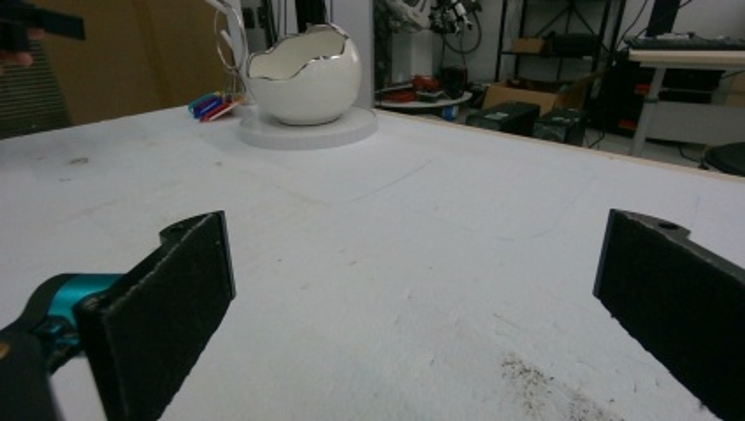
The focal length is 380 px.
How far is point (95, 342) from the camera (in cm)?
5.1
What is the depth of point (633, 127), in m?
2.358
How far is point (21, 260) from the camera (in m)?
0.237
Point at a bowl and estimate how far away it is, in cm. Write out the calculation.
Pixel: (306, 72)
Opposite edges: (256, 105), (357, 54)
Span in the image = √((357 - 256)² + (105 - 54)²) = 113 px
Actual span ≈ 12.6 cm
Distance = focal length × actual span / span in the image = 380 × 12.6 / 113 = 42.4 cm
